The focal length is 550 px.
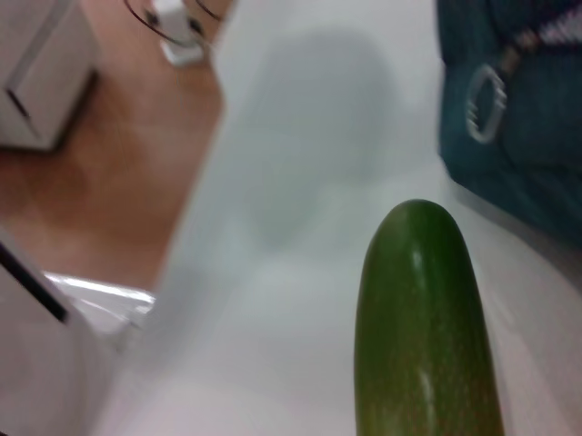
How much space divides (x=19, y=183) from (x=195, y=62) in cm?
58.7

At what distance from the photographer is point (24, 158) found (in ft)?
4.81

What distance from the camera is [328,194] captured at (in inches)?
12.81

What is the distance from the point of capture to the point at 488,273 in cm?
28.6

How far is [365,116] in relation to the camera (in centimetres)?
35.7

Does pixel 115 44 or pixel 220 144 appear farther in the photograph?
pixel 115 44

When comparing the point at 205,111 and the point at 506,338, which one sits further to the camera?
the point at 205,111

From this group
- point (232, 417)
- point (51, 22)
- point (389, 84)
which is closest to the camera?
point (232, 417)

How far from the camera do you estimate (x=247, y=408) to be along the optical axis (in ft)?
0.86

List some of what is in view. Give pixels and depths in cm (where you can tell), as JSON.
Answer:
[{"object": "bag", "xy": [518, 119], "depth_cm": 21.8}, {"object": "cucumber", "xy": [423, 328]}]

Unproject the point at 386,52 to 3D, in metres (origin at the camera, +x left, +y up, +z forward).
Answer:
(-0.062, 0.118, 0.388)

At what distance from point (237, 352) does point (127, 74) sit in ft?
4.90

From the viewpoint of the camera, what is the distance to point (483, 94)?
9.44 inches

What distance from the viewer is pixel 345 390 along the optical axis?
26.3 centimetres

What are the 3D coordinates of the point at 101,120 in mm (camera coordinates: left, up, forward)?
(539, 273, 1526)

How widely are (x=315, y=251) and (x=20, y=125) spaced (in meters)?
1.30

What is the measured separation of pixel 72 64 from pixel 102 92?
0.12 metres

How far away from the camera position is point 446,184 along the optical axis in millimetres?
321
